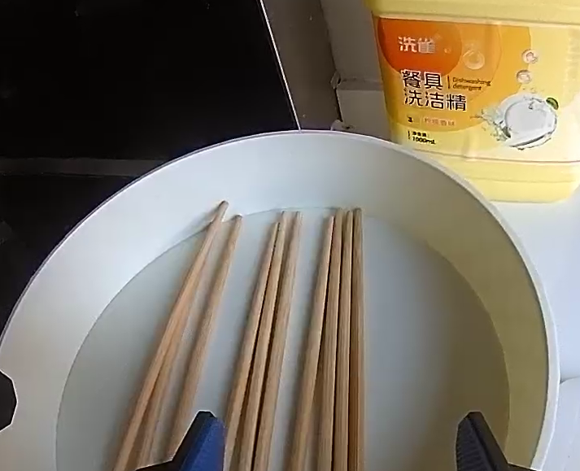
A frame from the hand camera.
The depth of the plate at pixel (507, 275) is 22.0 centimeters.
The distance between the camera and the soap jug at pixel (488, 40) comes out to 24.0 centimeters.
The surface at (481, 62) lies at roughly 25.1 centimeters from the camera.
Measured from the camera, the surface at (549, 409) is 15.4 centimeters away.
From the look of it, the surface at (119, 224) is 31.6 centimeters from the camera.
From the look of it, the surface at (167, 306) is 31.1 centimeters from the camera.
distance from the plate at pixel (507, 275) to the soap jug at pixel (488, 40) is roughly 12.7 centimeters
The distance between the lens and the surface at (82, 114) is 44.4 centimeters.
